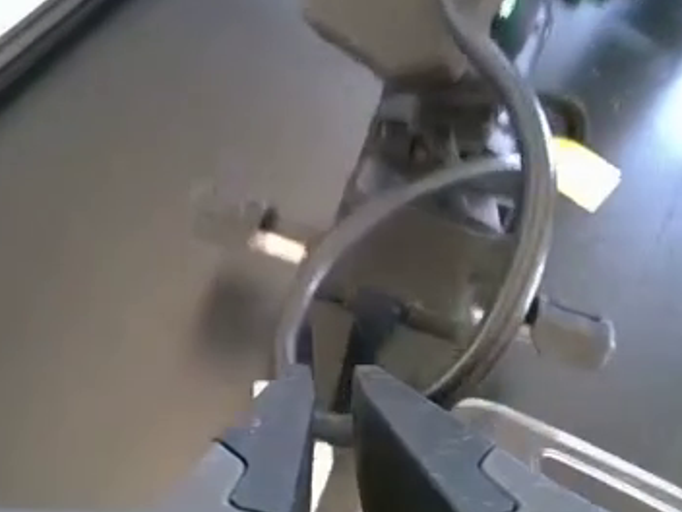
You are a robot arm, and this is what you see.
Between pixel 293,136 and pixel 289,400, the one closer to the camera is pixel 289,400.
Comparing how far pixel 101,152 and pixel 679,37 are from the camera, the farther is pixel 679,37.
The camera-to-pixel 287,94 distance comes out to 41.7 cm.
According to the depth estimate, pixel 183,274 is 33.3 cm from the camera.
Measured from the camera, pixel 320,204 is 37.3 cm away.
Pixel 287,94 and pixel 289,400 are 35.4 cm apart.
